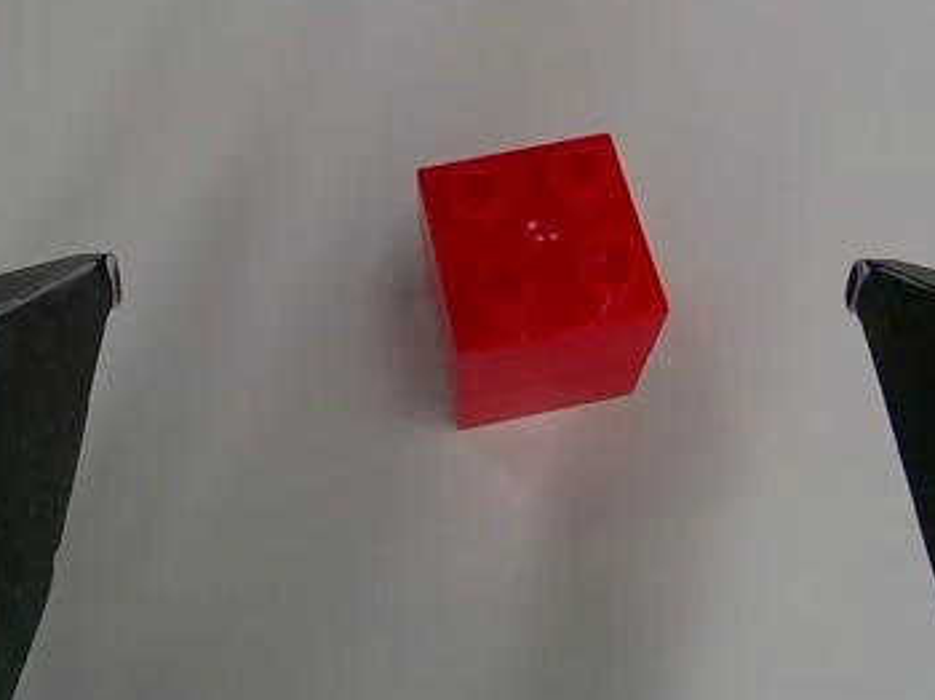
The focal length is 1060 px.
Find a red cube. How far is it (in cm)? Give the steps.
Position in the image: (538, 263)
Edge pixels: (441, 298), (651, 257)
Apparent size = sqrt((651 - 441)**2 + (298 - 257)**2) = 214 px
Actual size ~ 3.0 cm
Depth = focal length * actual size / apparent size = 1060 * 3.0 / 214 = 14.9 cm
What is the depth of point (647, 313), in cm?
14.5
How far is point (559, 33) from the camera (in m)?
0.213
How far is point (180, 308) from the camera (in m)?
0.187
